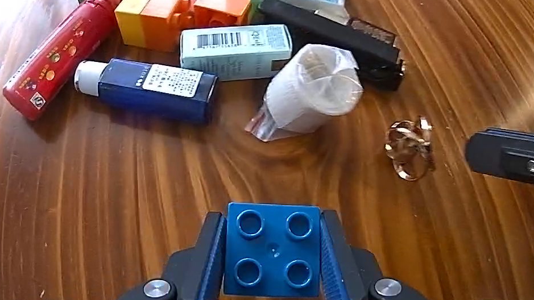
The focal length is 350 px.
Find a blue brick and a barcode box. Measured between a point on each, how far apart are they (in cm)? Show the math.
Blue brick: pixel (272, 241), depth ≈ 11.0 cm
Barcode box: pixel (252, 51), depth ≈ 19.4 cm
Gap across the image ≈ 8.2 cm
Depth gap = 19.4 - 11.0 = 8.4 cm
Total distance = sqrt(gap across the image^2 + depth gap^2) = sqrt(8.2^2 + 8.4^2) = 11.7 cm
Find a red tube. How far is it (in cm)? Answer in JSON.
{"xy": [89, 25], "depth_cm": 19.7}
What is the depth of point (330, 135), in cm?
19.9
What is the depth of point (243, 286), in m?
0.104
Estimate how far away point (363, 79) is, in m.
0.222
